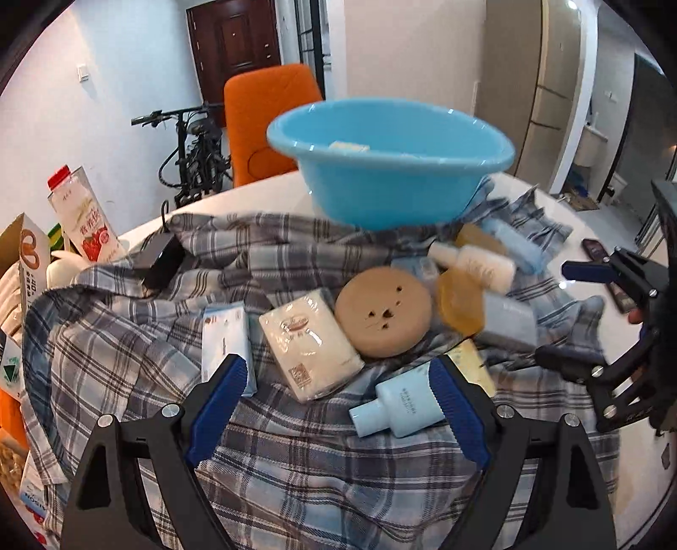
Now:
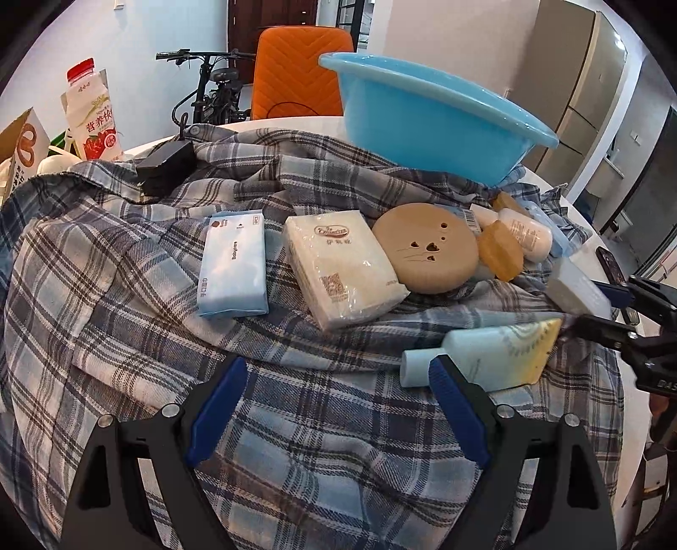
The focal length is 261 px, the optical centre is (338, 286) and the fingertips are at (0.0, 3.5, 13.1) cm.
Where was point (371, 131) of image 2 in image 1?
[328, 198]
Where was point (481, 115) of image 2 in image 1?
[424, 168]
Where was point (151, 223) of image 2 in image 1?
[157, 322]
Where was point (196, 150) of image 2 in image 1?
[181, 241]
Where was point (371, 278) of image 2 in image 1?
[328, 362]
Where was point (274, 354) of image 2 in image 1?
[260, 424]
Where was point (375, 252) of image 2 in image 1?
[332, 335]
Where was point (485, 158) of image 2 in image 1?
[437, 201]
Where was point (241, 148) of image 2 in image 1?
[217, 237]
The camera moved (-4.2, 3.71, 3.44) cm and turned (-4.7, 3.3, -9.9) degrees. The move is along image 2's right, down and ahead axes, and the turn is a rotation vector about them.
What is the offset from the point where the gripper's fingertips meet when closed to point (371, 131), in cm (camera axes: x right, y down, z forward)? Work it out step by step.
Same point in image 1: (328, 198)
Lens distortion: too large to triangulate
Depth ≈ 23.0 cm
Right of the camera ≈ 3.4 cm
Down from the camera ≈ -15.8 cm
From the fingertips = (right, down, depth) - fingertips = (3.4, -15.8, 23.0) - (0.0, 3.5, 13.1) = (3.4, -19.3, 9.9) cm
Between the fingers? no
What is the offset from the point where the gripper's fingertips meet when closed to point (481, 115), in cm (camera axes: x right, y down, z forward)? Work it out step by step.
Same point in image 1: (424, 168)
Lens distortion: too large to triangulate
Depth ≈ 14.0 cm
Right of the camera ≈ 10.6 cm
Down from the camera ≈ -12.6 cm
From the fingertips = (right, down, depth) - fingertips = (10.6, -12.6, 14.0) - (0.0, 3.5, 13.1) = (10.6, -16.1, 0.9) cm
Between the fingers? no
